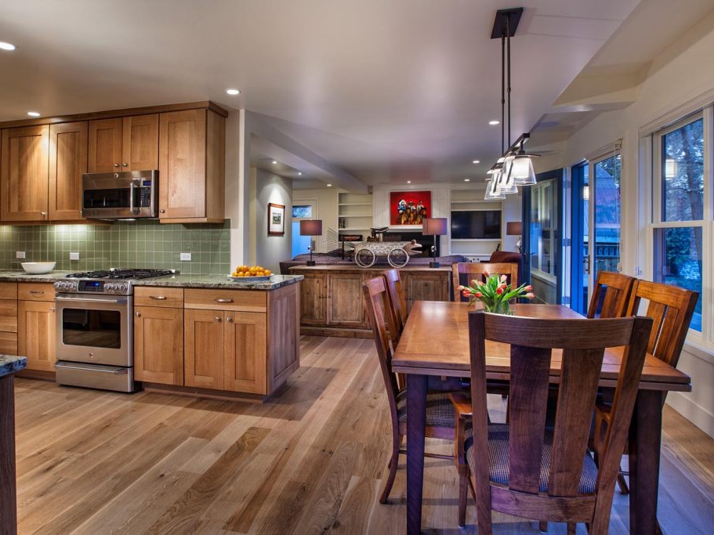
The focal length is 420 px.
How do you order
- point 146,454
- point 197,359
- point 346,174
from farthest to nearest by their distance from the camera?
point 346,174 > point 197,359 > point 146,454

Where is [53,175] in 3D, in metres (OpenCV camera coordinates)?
(-2.83, -0.86, 3.80)

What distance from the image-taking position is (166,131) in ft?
11.5

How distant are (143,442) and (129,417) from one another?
1.44ft

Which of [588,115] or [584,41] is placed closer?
[584,41]

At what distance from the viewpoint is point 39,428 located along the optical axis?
257 centimetres

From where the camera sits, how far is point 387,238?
8452 millimetres

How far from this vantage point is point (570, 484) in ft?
3.90

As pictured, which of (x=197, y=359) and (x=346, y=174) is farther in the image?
(x=346, y=174)

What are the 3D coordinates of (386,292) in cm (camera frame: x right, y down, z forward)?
(15, 13, 220)

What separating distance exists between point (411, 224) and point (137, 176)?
661 cm

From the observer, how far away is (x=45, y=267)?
3.69 meters

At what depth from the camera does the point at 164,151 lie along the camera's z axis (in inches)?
138

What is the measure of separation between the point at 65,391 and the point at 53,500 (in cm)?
164

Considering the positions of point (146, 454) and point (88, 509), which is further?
point (146, 454)

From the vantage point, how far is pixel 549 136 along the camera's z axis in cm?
520

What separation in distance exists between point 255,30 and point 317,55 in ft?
1.48

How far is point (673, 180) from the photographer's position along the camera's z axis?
10.6 feet

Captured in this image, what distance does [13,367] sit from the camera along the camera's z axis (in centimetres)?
107

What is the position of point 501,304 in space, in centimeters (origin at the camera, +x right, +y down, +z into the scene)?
(71, 18, 208)

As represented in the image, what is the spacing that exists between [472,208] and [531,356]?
30.0 feet

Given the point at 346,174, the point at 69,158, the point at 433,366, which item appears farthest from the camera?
the point at 346,174

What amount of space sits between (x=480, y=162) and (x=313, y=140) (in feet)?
9.89
